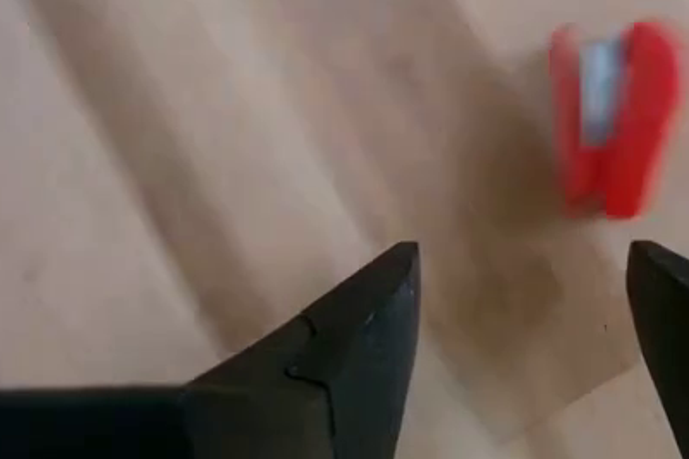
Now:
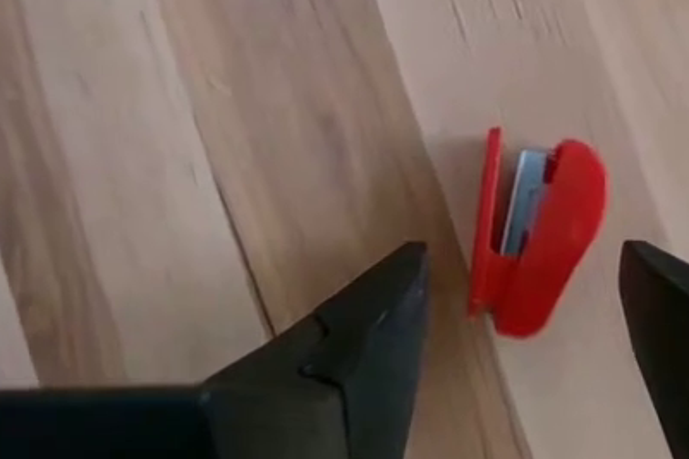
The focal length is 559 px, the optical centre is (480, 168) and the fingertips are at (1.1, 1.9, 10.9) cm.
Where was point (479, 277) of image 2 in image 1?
[568, 172]
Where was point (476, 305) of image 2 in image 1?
[572, 196]
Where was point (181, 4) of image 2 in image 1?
out of view
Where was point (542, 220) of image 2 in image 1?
[624, 104]
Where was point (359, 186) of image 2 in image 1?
[441, 117]
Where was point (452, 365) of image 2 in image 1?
[562, 257]
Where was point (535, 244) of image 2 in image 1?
[621, 128]
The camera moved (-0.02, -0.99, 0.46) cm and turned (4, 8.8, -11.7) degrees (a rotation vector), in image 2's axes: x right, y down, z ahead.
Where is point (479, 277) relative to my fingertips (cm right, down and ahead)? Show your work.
Same point in image 1: (568, 172)
Lens distortion: small
Corrected for the turn = (568, 172) rotated by (-4, -8.8, 11.7) degrees = (476, 220)
Disparity in y = 220 - 277 = -57 px
Pixels from centre = 220 - 168 = 52 px
Depth = (focal length × move down - pixels from centre × move ahead) / disparity = (559 × (-0.99) - 52 × 0.46) / (-57) = (-553.41 - 23.92) / (-57) = -577.33 / (-57) = 10.1 cm
Right of the camera = (x - centre x) × depth / focal length = (479 - 480) × 10.1 / 559 = 0.0 cm
Down from the camera = (y - centre y) × depth / focal length = (277 - 168) × 10.1 / 559 = 2.0 cm
Offset = (right, down, depth) - fingertips = (0.0, 2.0, 10.1) - (1.1, 1.9, 10.9) = (-1.1, 0.1, -0.8) cm
Would closing now pinch that exact spot? yes
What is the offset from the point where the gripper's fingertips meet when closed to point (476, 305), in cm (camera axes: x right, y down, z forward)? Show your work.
Same point in image 1: (572, 196)
Lens distortion: small
Corrected for the turn = (572, 196) rotated by (-4, -8.8, 11.7) degrees = (475, 244)
Disparity in y = 244 - 305 = -61 px
Pixels from centre = 244 - 168 = 76 px
Depth = (focal length × move down - pixels from centre × move ahead) / disparity = (559 × (-0.99) - 76 × 0.46) / (-61) = (-553.41 - 34.96) / (-61) = -588.37 / (-61) = 9.6 cm
Right of the camera = (x - centre x) × depth / focal length = (476 - 480) × 9.6 / 559 = -0.1 cm
Down from the camera = (y - centre y) × depth / focal length = (305 - 168) × 9.6 / 559 = 2.4 cm
Offset = (right, down, depth) - fingertips = (-0.1, 2.4, 9.6) - (1.1, 1.9, 10.9) = (-1.2, 0.5, -1.3) cm
Would closing now pinch that exact spot? yes
